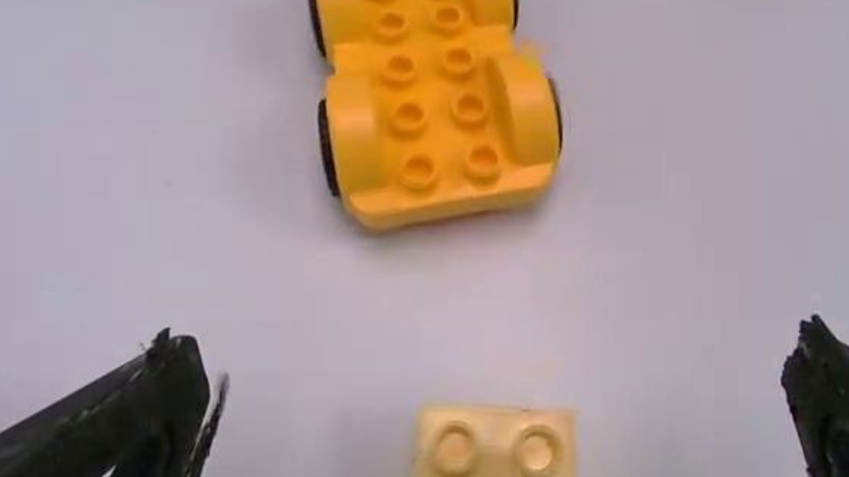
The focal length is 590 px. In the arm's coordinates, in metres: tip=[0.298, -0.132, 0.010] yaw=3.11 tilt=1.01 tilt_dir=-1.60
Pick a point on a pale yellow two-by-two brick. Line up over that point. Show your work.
Pale yellow two-by-two brick: at (494, 462)
Spot straight below the gripper: (489, 399)
Error right in the picture ≈ 0.000 m
Error up in the picture ≈ -0.012 m
Picture right, in the arm's axes = (cos(yaw), sin(yaw)) = (cos(3.11), sin(3.11)) = (-1.000, 0.032)
Picture up, in the arm's axes = (-sin(yaw), cos(yaw)) = (-0.032, -1.000)
Move = error right × picture right + error up × picture up = 0.000 × (-1.000, 0.032) + (-0.012) × (-0.032, -1.000) = (0.000, 0.012) m
New position = tip + move = (0.298, -0.132) + (0.000, 0.012) = (0.298, -0.120) m
Distance to move = √(0.000² + 0.012²) = 0.012 m
Already lined up (within 0.02 m)? 0.012 < 0.02, so yes
